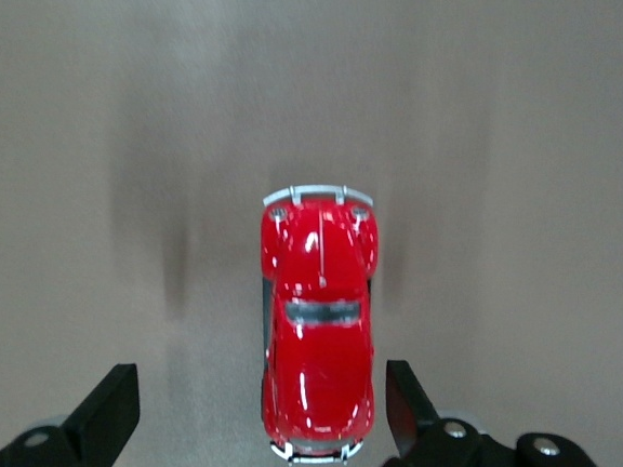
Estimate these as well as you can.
Prompt: How far do I need to slide sideways to line up with the red beetle toy at pixel column 319, row 337? (in inches)
Response: Best guess: 0.8 inches to the right.

Prompt: In the wrist camera's image, what's the vertical gap between the red beetle toy at pixel column 319, row 337 and the gripper's pointing direction? (in inches)
Response: Should be 0.8 inches up.

